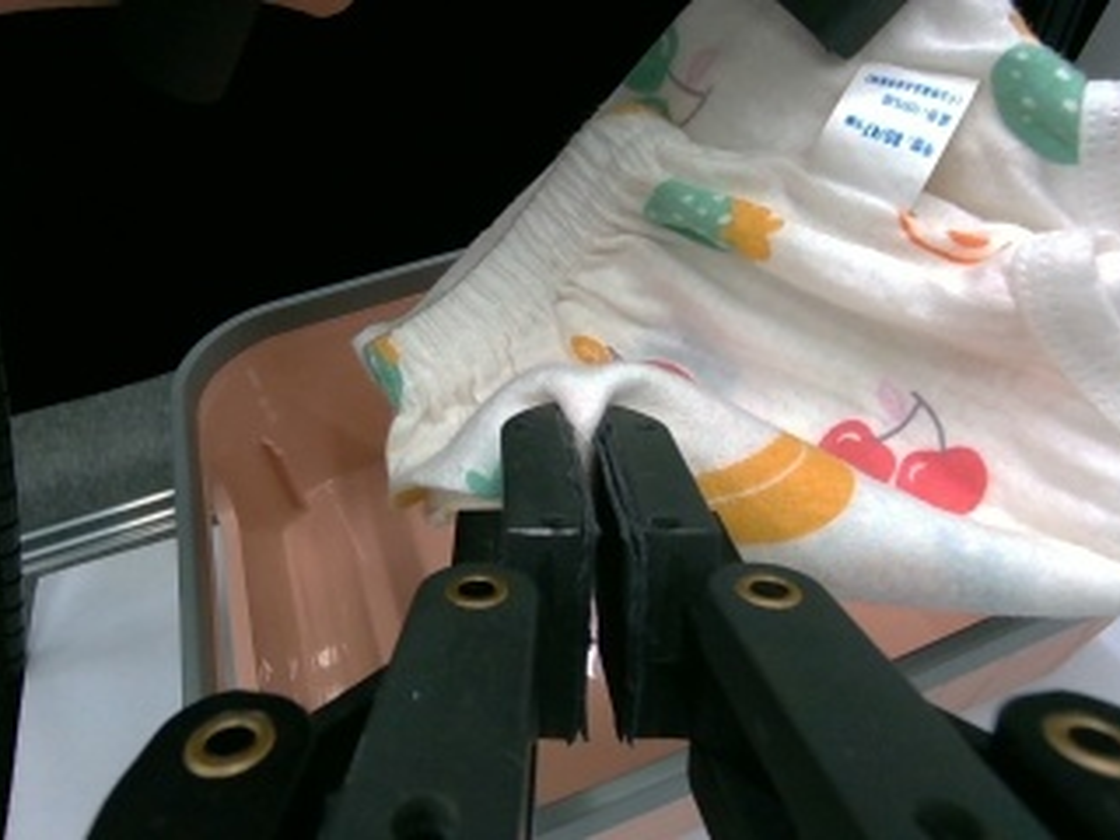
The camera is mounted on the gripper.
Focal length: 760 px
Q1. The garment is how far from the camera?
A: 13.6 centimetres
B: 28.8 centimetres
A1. A

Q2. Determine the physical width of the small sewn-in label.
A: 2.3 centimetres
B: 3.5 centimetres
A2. A

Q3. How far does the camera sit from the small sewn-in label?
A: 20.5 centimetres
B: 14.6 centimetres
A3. B

